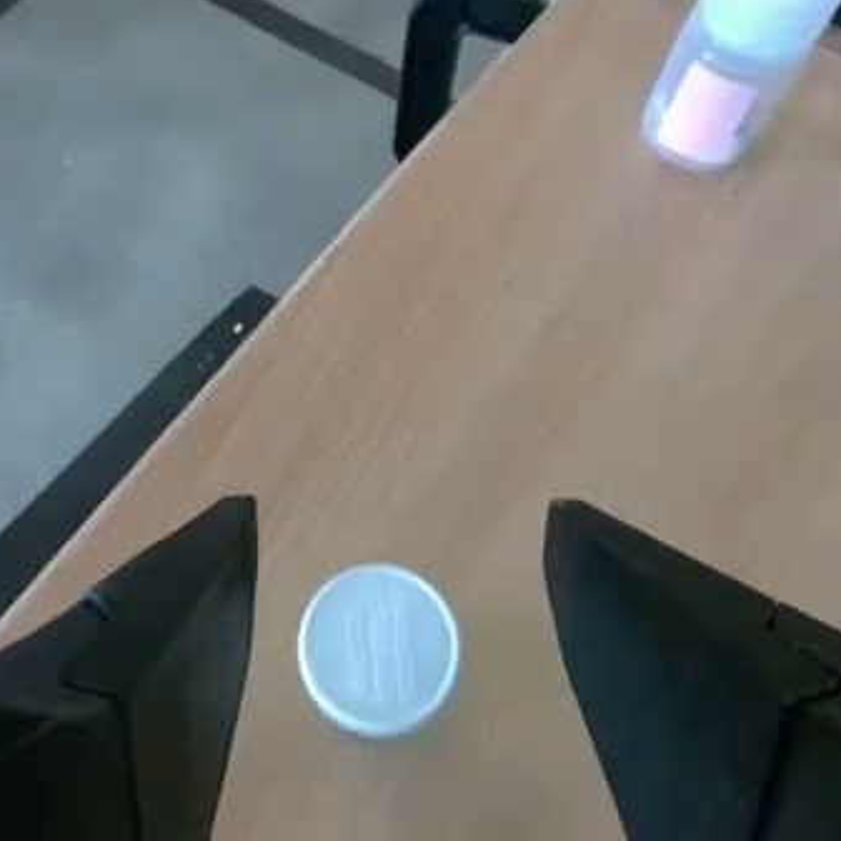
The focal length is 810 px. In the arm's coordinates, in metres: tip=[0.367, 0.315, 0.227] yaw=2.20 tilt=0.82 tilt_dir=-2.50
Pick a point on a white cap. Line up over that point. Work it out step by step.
White cap: pixel (379, 652)
Going straight down, the gripper lands at: (407, 592)
Gap right in the image ≈ -0.005 m
Gap up in the image ≈ -0.010 m
Image right, in the arm's axes = (cos(yaw), sin(yaw)) = (cos(2.20), sin(2.20)) = (-0.589, 0.808)
Image up, in the arm's axes = (-sin(yaw), cos(yaw)) = (-0.808, -0.589)
Move = gap right · image right + gap up · image up = -0.005 · (-0.589, 0.808) + (-0.010) · (-0.808, -0.589) = (0.011, 0.002) m
Target = tip + move = (0.367, 0.315) + (0.011, 0.002) = (0.378, 0.317) m
Distance to move = √(0.011² + 0.002²) = 0.011 m
Lined up before the move (within 0.02 m)? 0.011 < 0.02, so yes
